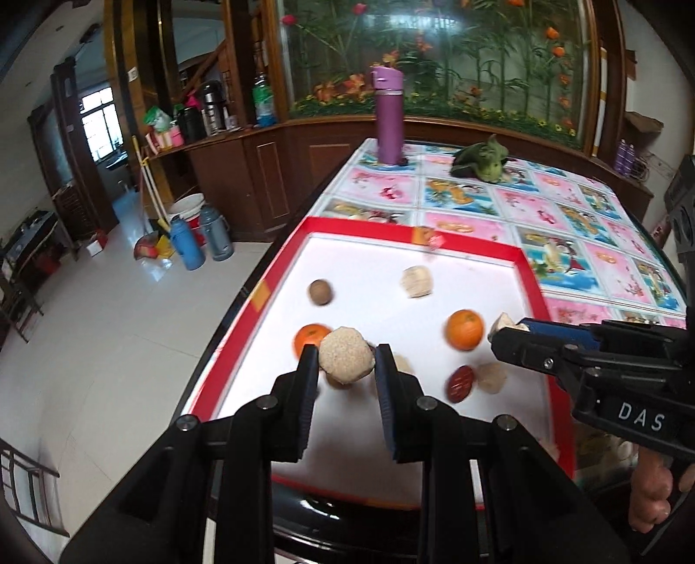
Query: Check which of pixel (328,460) and the round beige cake at (346,361) is farther from the camera.
Result: pixel (328,460)
Query: Pixel (282,495) or pixel (262,314): which one is nearer the camera?
Result: pixel (282,495)
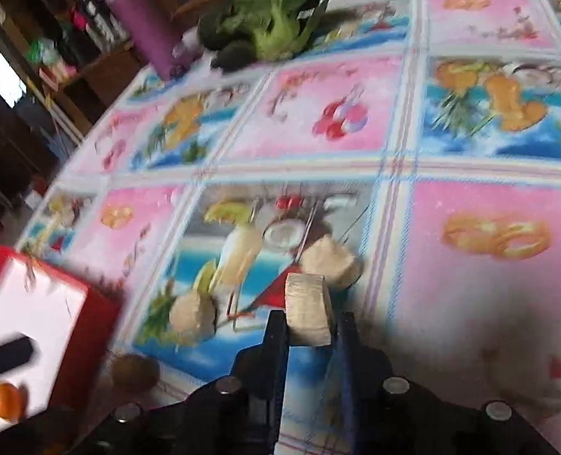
Query: Check which of the pale fruit chunk at (309,310) and the red-rimmed tray at (41,302) is farther from the camera.
Result: red-rimmed tray
Query: The counter at (508,311) or pixel (60,93): which one is nearer the camera?
Result: counter at (508,311)
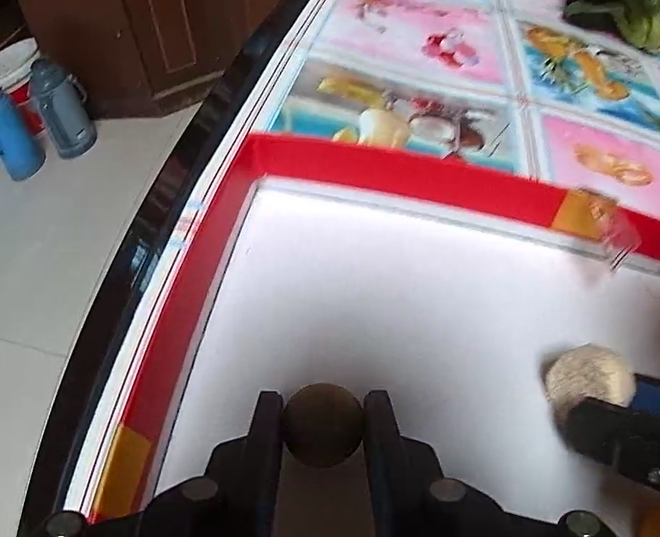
Query: Check which of the tray at (398,171) and pixel (222,476) is farther from the camera.
Result: tray at (398,171)
Query: Pixel (481,422) or pixel (528,272): which one is nearer the camera?
Result: pixel (481,422)
